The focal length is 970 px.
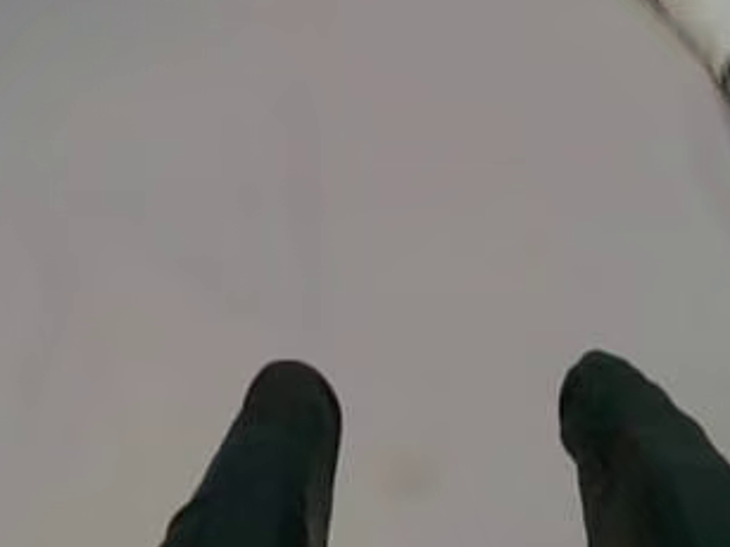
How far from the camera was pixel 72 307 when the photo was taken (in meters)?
0.649

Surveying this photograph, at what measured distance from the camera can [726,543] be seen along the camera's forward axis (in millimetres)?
71

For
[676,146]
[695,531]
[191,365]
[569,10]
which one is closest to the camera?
[695,531]

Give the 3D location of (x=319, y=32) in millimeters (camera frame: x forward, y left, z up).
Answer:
(901, 42, 224)

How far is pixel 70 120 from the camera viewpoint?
82.0cm

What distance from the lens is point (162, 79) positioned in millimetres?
856

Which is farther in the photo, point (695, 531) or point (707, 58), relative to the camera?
point (707, 58)

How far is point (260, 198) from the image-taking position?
727 mm

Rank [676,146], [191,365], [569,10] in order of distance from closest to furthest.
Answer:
[191,365], [676,146], [569,10]

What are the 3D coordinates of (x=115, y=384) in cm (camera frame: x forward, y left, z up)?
(59.9, 15.2, -6.7)

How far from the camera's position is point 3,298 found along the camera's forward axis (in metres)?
0.661

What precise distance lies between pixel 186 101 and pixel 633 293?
415 mm

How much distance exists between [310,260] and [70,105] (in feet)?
0.985

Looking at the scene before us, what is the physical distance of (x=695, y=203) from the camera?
68.7cm

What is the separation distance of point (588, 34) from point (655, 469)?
846mm

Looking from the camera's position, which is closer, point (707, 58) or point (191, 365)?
point (191, 365)

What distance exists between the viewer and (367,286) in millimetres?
648

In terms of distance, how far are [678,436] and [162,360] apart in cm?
54.8

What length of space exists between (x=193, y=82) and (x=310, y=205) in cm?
20.9

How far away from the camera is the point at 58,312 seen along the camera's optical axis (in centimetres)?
64.8

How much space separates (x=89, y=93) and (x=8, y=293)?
0.813 feet

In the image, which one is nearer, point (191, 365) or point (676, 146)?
point (191, 365)

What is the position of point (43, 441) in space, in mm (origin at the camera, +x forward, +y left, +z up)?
(570, 186, -97)
